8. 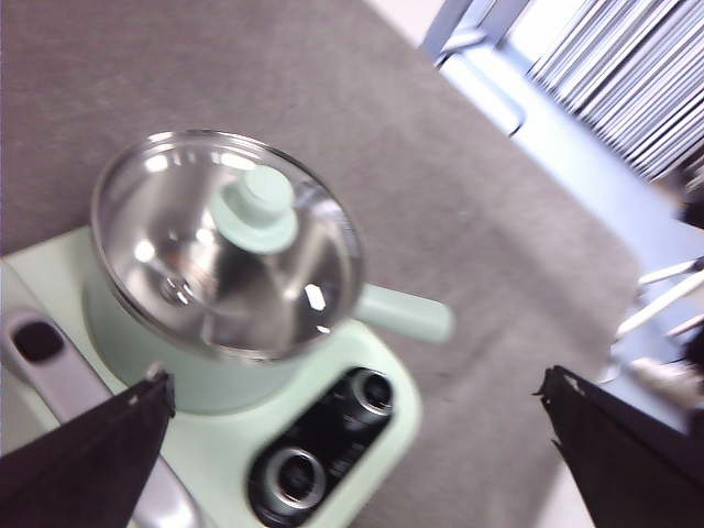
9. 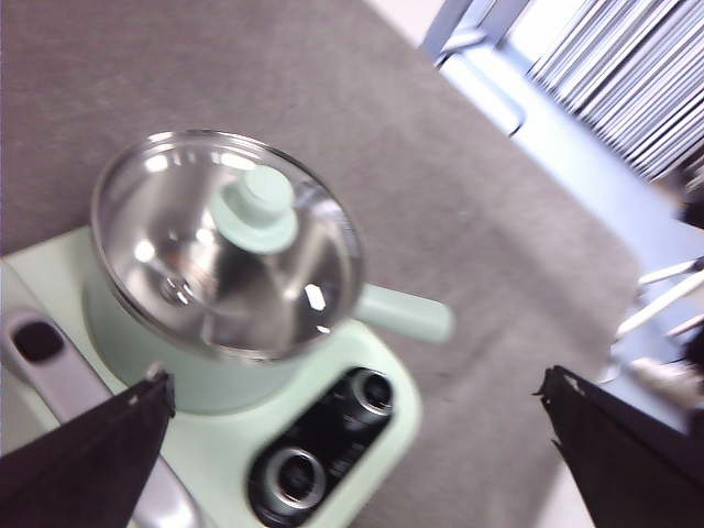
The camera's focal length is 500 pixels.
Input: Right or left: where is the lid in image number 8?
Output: left
